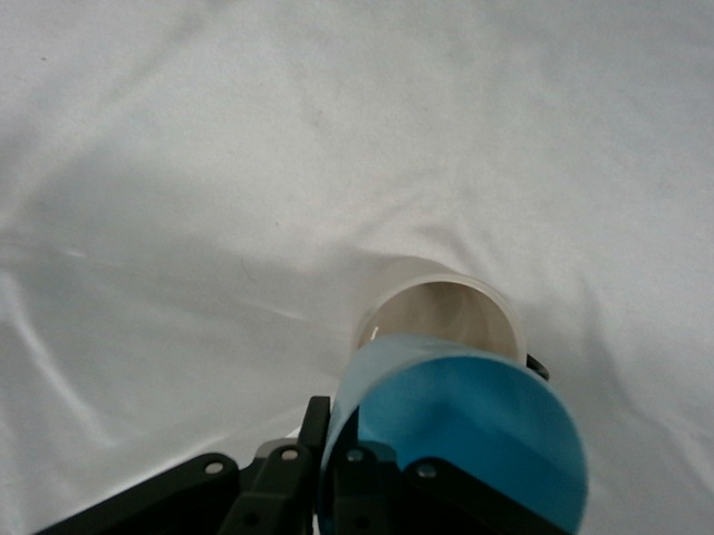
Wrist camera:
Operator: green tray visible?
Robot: nope
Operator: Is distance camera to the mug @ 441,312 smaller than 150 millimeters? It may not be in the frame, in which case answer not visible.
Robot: nope
